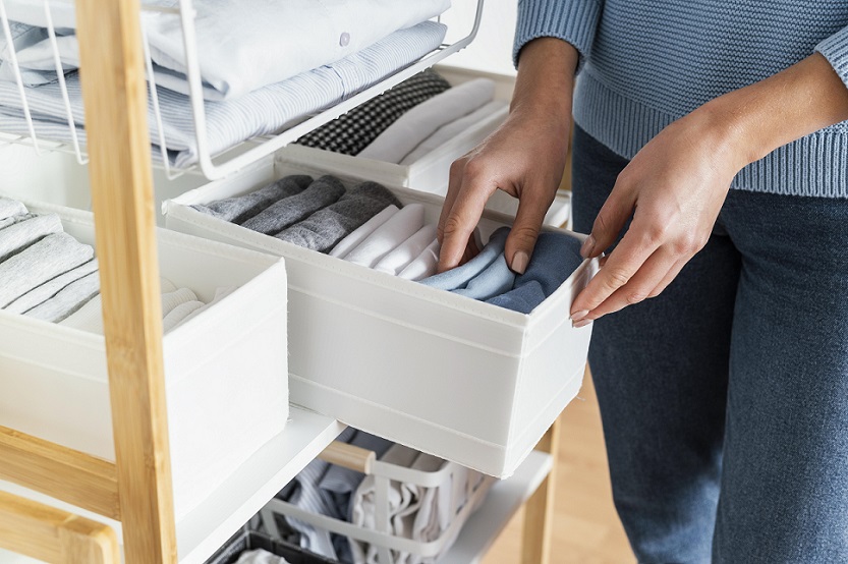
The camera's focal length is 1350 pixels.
The folded sock located at (375, 115) appears at a camera distance of 137 cm.
The camera depth at the gray sock located at (340, 218) is 105 cm.
From the camera's viewpoint, the farther of the white storage box located at (413, 344) and pixel (683, 361) is pixel (683, 361).
Pixel (102, 424) is at a depth of 87 cm.
In this image, the depth of pixel (589, 286) is roughly 96 cm.
Along the camera's viewing axis, pixel (1, 449) is 88 cm out.
